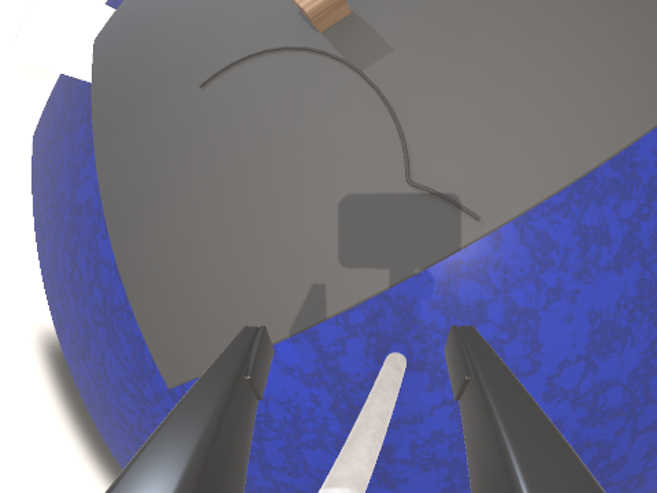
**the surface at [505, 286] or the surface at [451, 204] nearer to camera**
Between the surface at [505, 286] and the surface at [451, 204], the one closer to the camera is the surface at [451, 204].

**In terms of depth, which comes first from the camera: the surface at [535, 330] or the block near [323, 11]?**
Between the surface at [535, 330] and the block near [323, 11], the lens is nearest to the block near [323, 11].

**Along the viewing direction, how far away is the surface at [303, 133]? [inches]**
The camera is separated from the surface at [303, 133] by 9.9 in.

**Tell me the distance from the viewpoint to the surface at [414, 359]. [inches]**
By my estimate, the surface at [414, 359] is 43.8 in from the camera.

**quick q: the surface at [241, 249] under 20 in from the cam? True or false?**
True.

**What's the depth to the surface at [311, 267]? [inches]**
By my estimate, the surface at [311, 267] is 10.0 in from the camera.

